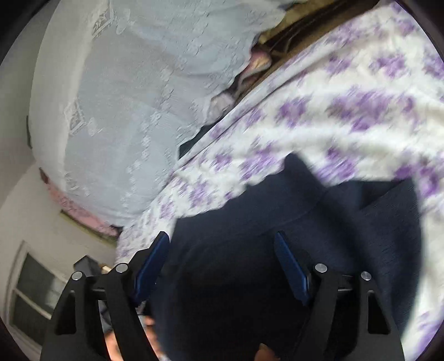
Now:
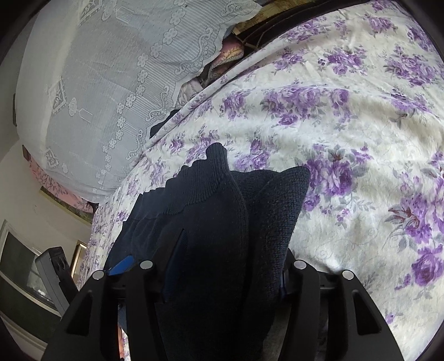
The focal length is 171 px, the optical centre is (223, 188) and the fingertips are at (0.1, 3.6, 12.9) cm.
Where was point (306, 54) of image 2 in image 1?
[354, 58]
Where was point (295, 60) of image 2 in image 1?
[346, 64]
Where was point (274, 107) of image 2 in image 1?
[343, 113]
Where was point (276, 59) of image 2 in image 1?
[325, 64]
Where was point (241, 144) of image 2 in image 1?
[313, 154]
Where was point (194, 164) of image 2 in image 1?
[267, 180]
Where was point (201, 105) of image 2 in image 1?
[245, 115]
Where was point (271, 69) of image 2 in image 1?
[324, 75]
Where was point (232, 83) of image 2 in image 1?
[282, 90]
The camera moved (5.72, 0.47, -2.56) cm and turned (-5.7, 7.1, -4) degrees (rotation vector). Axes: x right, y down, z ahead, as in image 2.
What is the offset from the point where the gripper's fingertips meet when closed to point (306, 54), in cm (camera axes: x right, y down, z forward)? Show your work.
Match in image 1: (354, 58)
Lens distortion: too large to triangulate
Depth: about 14.5 cm
Right of the camera: about 10.4 cm
Down from the camera: about -16.8 cm
From the fingertips = (right, down, depth) - fingertips = (10.4, -16.8, 14.5) - (0.1, 3.6, 12.9) = (10.3, -20.4, 1.6) cm
Would the fingertips close on that exact spot? no
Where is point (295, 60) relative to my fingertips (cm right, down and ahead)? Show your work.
Match in image 1: (346, 64)
Lens distortion: too large to triangulate
Depth: about 15.5 cm
Right of the camera: about 9.1 cm
Down from the camera: about -16.1 cm
From the fingertips = (right, down, depth) - fingertips = (9.1, -16.1, 15.5) - (0.1, 3.6, 12.9) = (9.0, -19.7, 2.6) cm
Would the fingertips close on that exact spot? no
